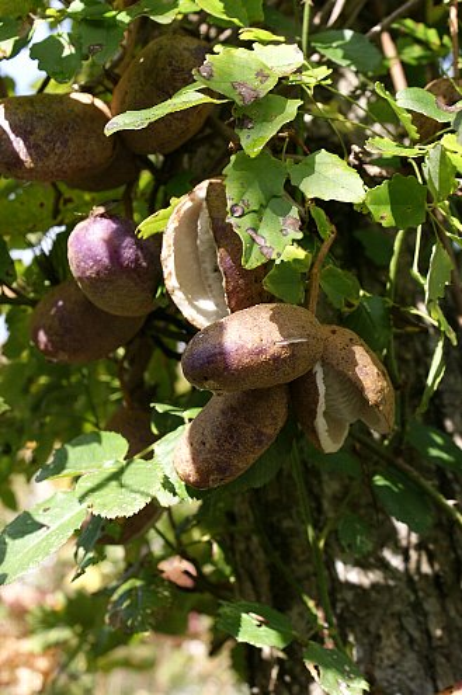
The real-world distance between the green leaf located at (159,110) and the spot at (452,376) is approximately 15.8 inches.
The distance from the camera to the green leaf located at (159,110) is 27.0 inches.
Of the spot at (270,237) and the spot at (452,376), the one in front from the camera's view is the spot at (270,237).
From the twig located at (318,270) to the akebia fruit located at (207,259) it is 2.4 inches.
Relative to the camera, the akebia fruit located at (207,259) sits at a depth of 29.3 inches.
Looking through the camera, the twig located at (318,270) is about 29.1 inches away.
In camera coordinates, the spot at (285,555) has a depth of 38.1 inches.
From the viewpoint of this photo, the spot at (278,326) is 26.2 inches away.
